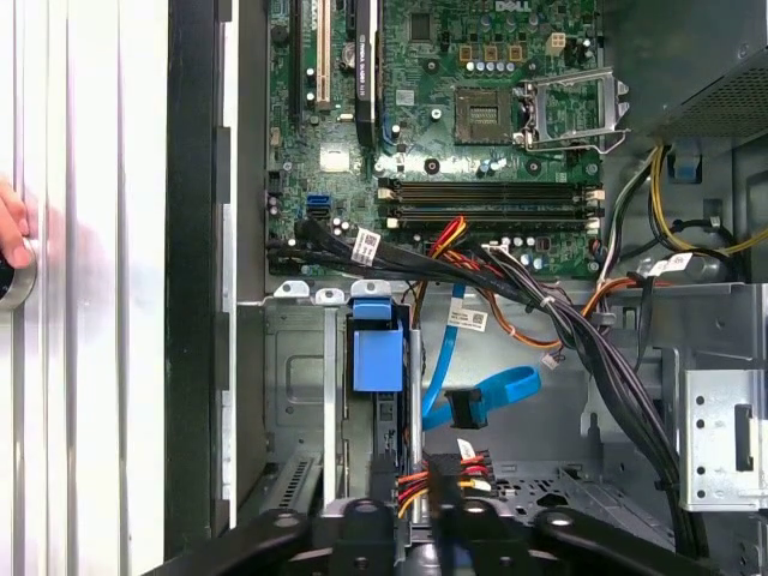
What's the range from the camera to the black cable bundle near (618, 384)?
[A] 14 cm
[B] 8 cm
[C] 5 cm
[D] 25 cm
[D]
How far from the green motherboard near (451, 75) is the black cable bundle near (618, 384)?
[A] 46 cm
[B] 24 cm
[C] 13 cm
[B]
